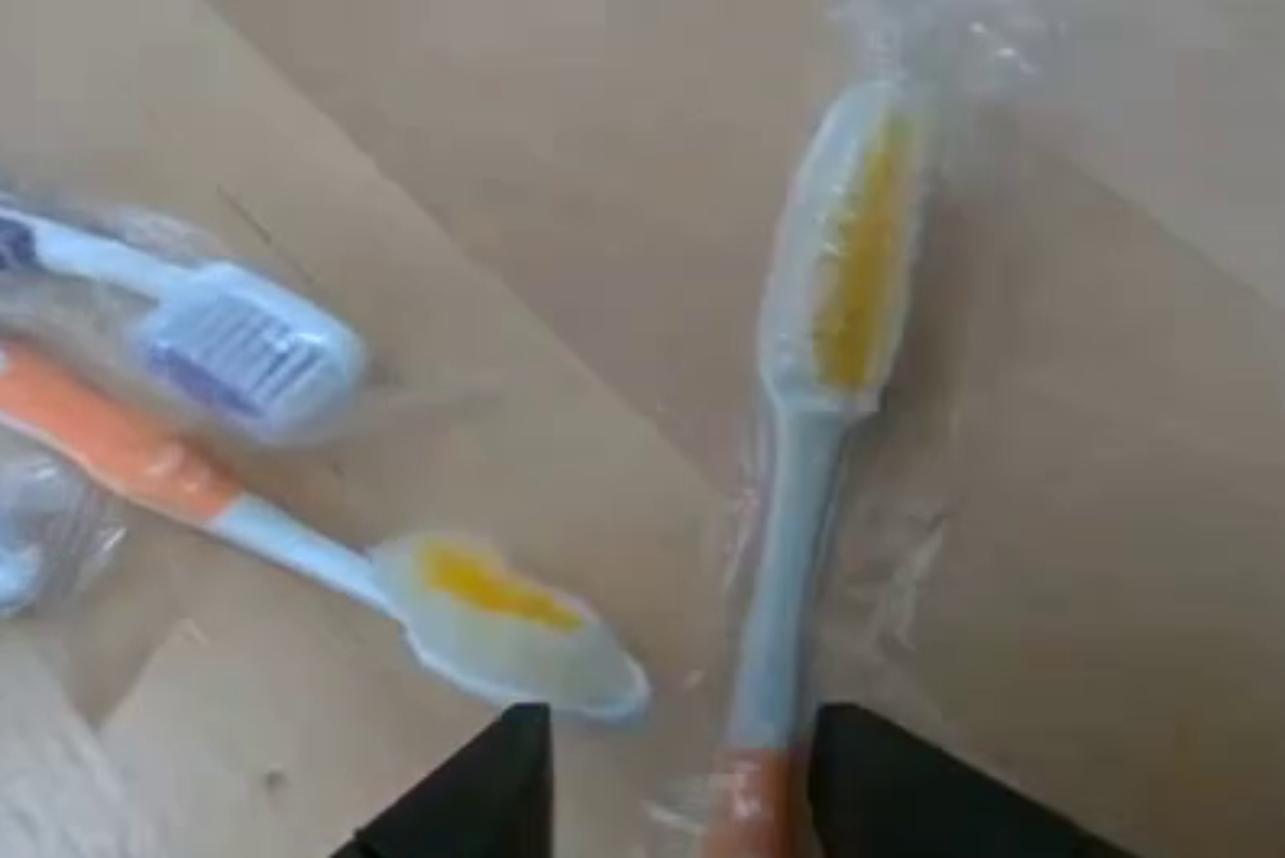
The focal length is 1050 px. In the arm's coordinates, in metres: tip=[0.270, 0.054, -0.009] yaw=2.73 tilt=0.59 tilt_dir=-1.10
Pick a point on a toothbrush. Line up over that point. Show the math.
Toothbrush: pixel (509, 632)
Spot straight below the gripper: (715, 746)
Error right in the picture ≈ -0.024 m
Error up in the picture ≈ 0.012 m
Picture right, in the arm's axes = (cos(yaw), sin(yaw)) = (cos(2.73), sin(2.73)) = (-0.916, 0.400)
Picture up, in the arm's axes = (-sin(yaw), cos(yaw)) = (-0.400, -0.916)
Move = error right × picture right + error up × picture up = -0.024 × (-0.916, 0.400) + 0.012 × (-0.400, -0.916) = (0.017, -0.021) m
New position = tip + move = (0.270, 0.054) + (0.017, -0.021) = (0.287, 0.033) m
Distance to move = √(0.017² + (-0.021)²) = 0.027 m
Lined up before moving (within 0.02 m)? 0.027 ≥ 0.02, so no
